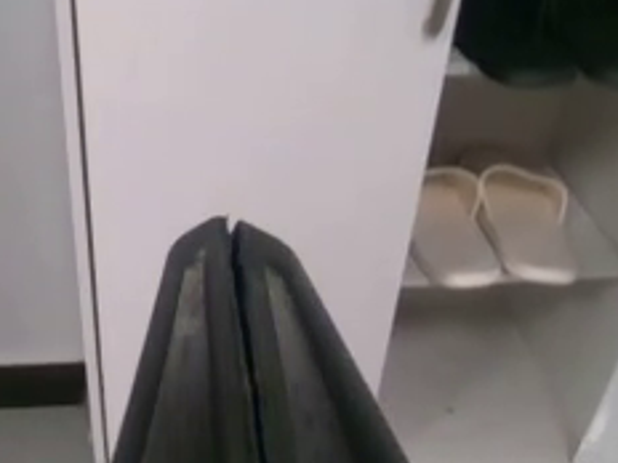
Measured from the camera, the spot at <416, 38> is 25.5 inches away.
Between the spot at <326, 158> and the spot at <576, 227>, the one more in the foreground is the spot at <326, 158>.
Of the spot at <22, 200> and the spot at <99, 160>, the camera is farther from the spot at <22, 200>.
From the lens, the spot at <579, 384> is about 38.2 inches away.
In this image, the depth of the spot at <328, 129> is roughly 26.5 inches.
